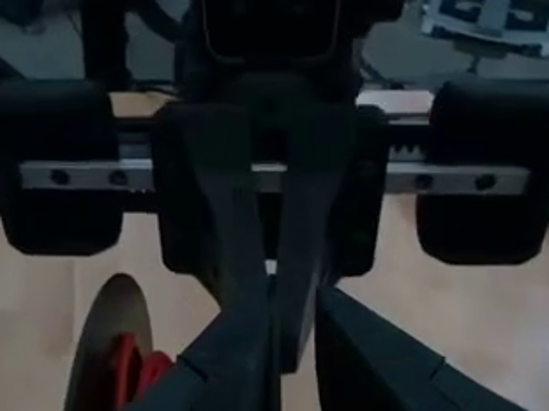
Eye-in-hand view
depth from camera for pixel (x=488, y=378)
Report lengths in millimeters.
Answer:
Pixel (x=488, y=378) sits about 463 millimeters away.
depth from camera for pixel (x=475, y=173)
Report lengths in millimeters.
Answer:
Pixel (x=475, y=173) sits about 191 millimeters away.
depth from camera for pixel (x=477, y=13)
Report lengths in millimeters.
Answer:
Pixel (x=477, y=13) sits about 2442 millimeters away.
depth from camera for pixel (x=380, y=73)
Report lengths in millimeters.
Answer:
Pixel (x=380, y=73) sits about 3002 millimeters away.
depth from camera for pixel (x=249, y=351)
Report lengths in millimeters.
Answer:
Pixel (x=249, y=351) sits about 75 millimeters away.
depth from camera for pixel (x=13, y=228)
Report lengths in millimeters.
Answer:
Pixel (x=13, y=228) sits about 194 millimeters away.
